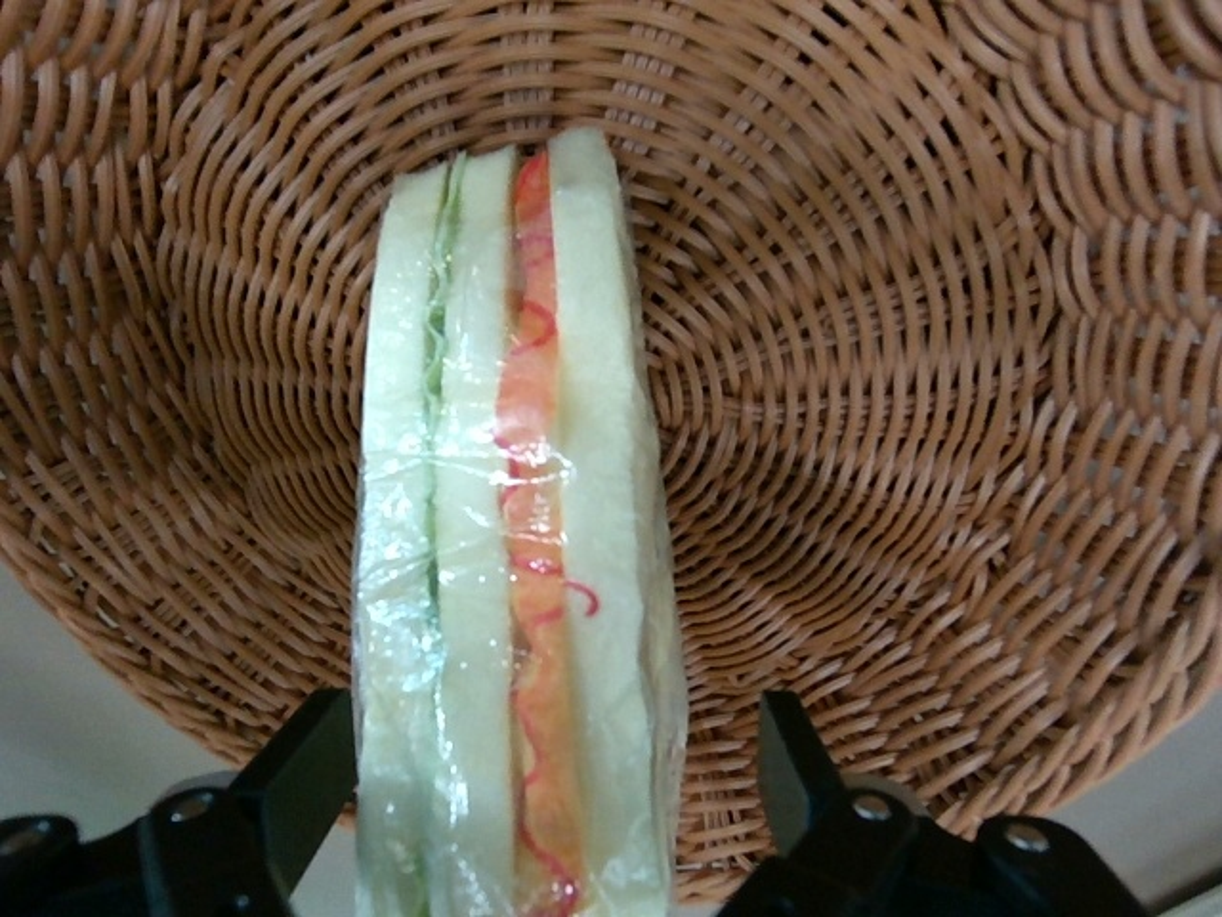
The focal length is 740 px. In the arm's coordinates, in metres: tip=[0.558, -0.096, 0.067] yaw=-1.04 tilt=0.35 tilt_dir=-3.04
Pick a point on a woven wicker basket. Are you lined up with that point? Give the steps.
Woven wicker basket: pixel (917, 383)
Spot straight below the gripper: (601, 562)
Gap right in the picture ≈ 0.077 m
Gap up in the picture ≈ 0.059 m
Picture right, in the arm's axes = (cos(yaw), sin(yaw)) = (cos(-1.04), sin(-1.04)) = (0.506, -0.862)
Picture up, in the arm's axes = (-sin(yaw), cos(yaw)) = (0.862, 0.506)
Move = gap right × picture right + gap up × picture up = 0.077 × (0.506, -0.862) + 0.059 × (0.862, 0.506) = (0.090, -0.037) m
Target = tip + move = (0.558, -0.096) + (0.090, -0.037) = (0.648, -0.133) m
Distance to move = √(0.090² + (-0.037)²) = 0.097 m
Lined up (within 0.02 m)? 0.097 ≥ 0.02, so no
